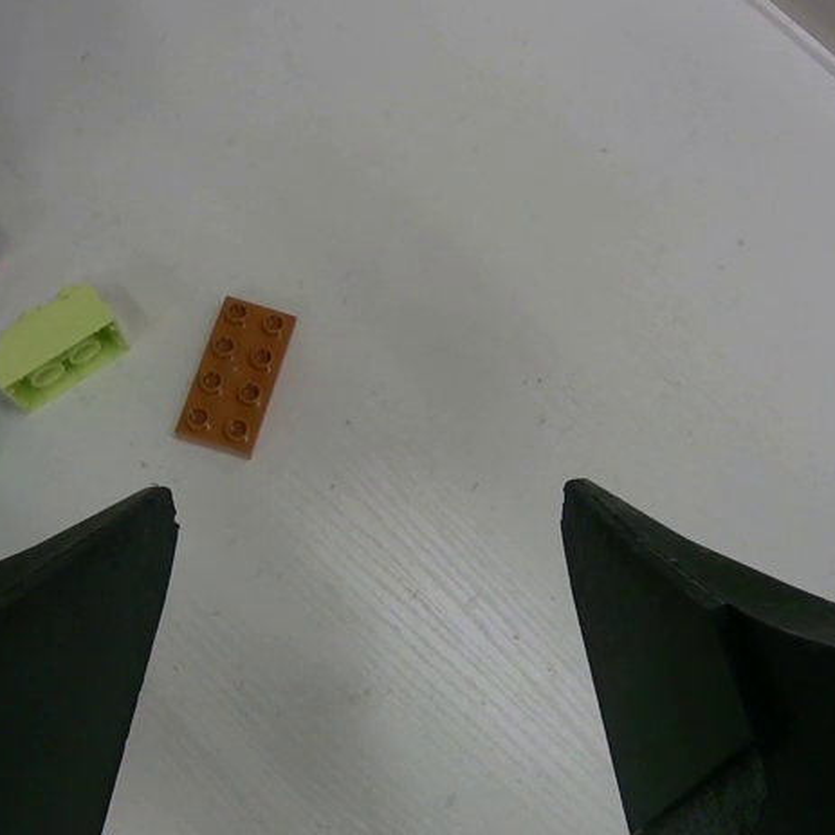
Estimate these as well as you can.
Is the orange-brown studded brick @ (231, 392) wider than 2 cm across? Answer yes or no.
Yes
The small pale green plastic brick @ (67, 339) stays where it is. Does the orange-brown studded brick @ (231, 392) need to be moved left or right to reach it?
left
